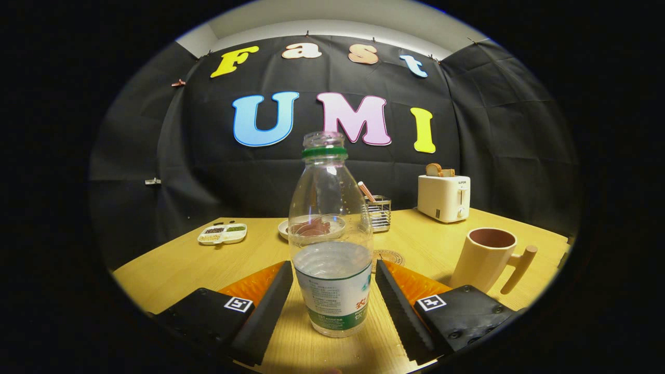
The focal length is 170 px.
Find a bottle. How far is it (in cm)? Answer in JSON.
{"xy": [329, 230], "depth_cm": 11.1}
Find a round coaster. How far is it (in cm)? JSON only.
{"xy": [384, 255], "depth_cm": 31.2}
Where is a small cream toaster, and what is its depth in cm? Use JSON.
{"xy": [444, 191], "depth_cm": 46.4}
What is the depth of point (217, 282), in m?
0.20
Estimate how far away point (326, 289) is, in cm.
10.8
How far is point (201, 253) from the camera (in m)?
0.29
